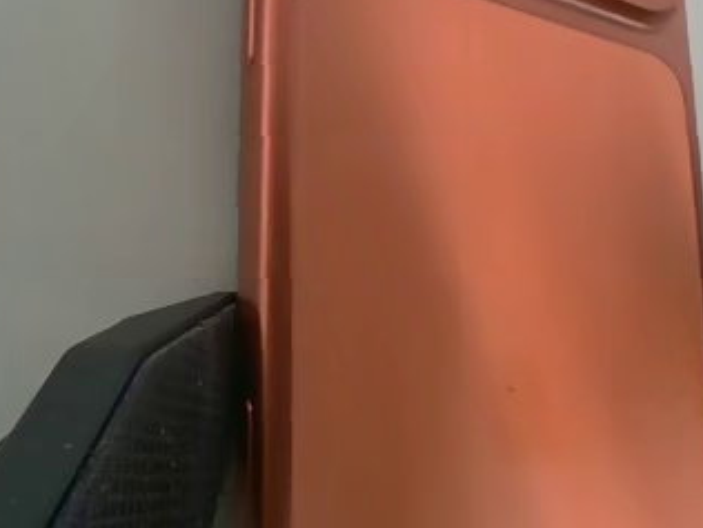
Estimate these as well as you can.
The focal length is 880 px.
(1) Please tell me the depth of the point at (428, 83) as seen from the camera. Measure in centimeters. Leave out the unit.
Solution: 10.5
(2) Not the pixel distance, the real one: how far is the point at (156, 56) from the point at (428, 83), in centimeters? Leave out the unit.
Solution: 3.2
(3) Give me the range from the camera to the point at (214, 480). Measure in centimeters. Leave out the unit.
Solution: 9.1
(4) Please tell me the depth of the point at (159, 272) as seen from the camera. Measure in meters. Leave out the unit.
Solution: 0.104
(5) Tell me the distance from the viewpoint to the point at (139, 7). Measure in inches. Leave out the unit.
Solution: 4.2
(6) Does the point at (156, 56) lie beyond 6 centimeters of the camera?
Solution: yes
